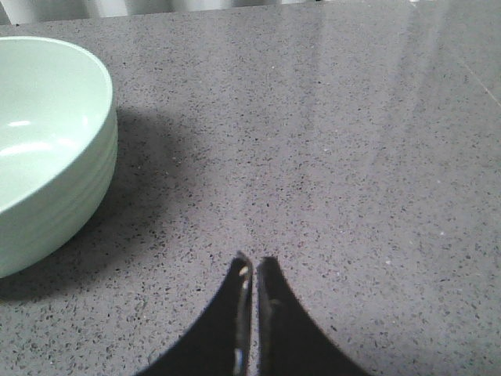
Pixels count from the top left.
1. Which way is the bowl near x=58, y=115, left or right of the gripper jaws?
left
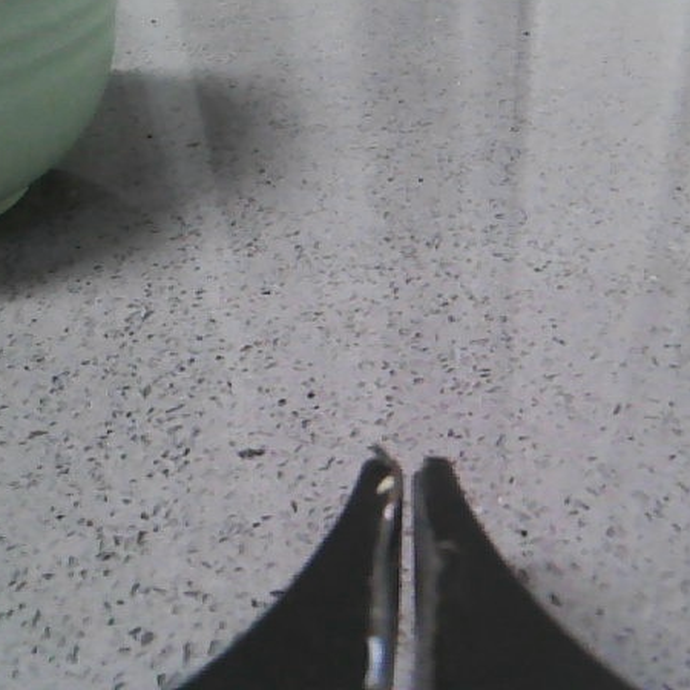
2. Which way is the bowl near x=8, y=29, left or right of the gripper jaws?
left
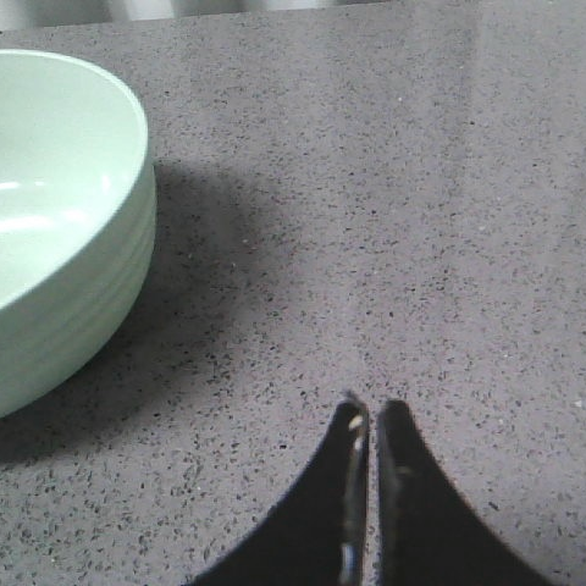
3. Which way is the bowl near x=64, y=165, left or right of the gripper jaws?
left
